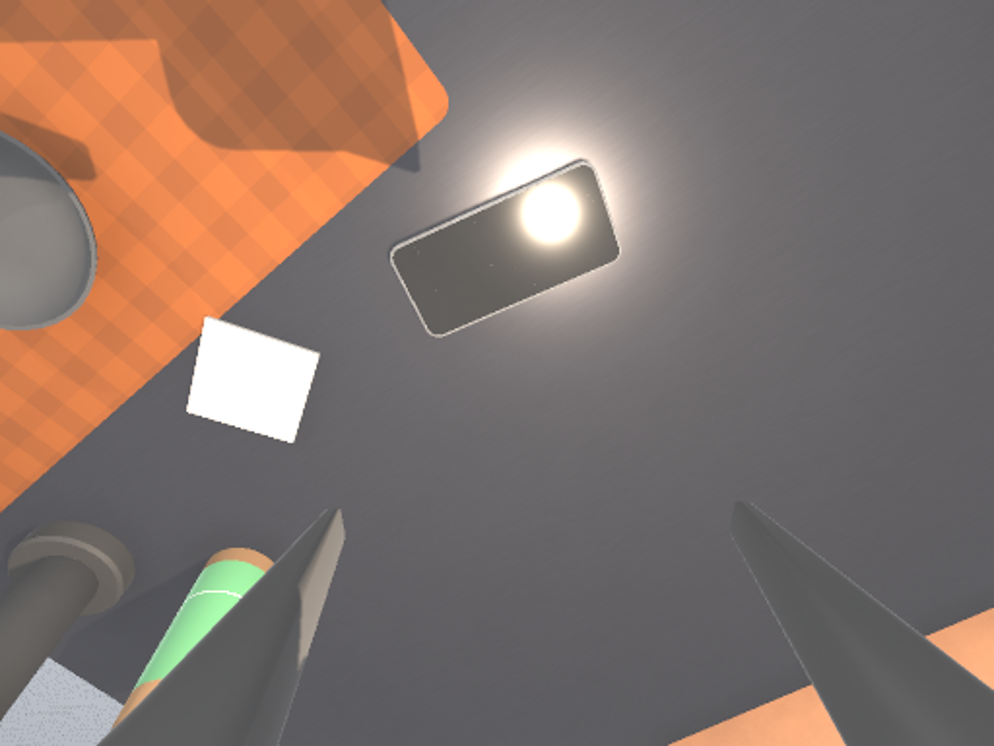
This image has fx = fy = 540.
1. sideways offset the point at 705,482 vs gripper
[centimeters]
Right: 17.8cm.
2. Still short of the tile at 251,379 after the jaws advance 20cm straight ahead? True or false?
True.
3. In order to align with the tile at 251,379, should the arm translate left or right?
Left.
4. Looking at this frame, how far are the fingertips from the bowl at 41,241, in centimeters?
40.2cm.
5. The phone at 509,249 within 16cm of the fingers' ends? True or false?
False.
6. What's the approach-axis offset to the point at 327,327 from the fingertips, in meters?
0.274m.
